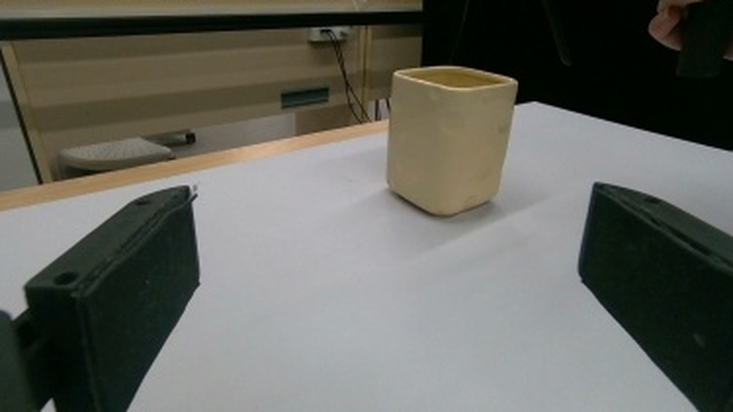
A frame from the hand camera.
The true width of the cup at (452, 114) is 9.7 centimetres.
